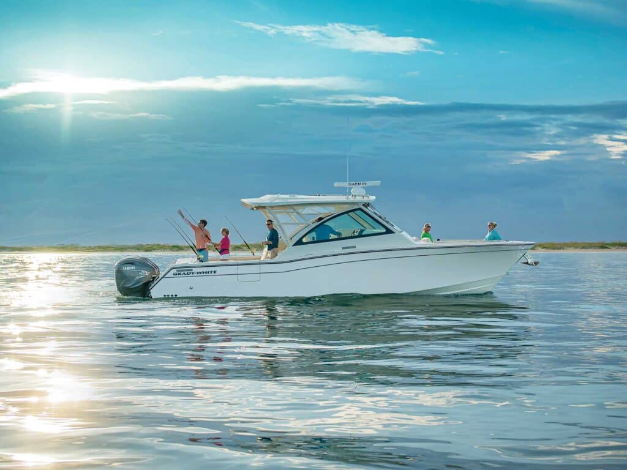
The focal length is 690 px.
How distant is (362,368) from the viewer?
363 inches

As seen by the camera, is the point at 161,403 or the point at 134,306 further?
the point at 134,306

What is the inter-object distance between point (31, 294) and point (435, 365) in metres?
17.4

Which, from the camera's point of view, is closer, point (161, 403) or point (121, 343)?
point (161, 403)

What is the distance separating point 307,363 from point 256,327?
14.1 ft

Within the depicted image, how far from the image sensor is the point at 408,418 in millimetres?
6590

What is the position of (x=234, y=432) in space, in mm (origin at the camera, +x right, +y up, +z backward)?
(-703, -1757, -6129)

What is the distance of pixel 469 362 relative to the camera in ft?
32.0

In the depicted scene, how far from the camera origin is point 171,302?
19.0 m

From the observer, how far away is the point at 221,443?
19.0ft

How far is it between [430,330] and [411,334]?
710mm

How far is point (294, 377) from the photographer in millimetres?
8586

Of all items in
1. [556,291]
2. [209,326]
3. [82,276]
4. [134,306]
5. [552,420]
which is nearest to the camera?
[552,420]

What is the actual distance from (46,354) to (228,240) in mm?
9470

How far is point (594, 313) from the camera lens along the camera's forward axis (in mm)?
16828

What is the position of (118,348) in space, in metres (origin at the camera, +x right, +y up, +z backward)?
(-3.20, -1.86, -11.34)

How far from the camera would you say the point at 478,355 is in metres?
10.4

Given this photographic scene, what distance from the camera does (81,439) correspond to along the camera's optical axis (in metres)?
5.94

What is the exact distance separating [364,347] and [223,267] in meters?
8.46

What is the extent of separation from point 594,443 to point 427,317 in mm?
9470

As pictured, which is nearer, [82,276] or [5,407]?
[5,407]

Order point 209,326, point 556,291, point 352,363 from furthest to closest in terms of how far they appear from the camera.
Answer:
point 556,291
point 209,326
point 352,363

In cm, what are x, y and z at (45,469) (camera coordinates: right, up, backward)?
(-203, -177, -521)
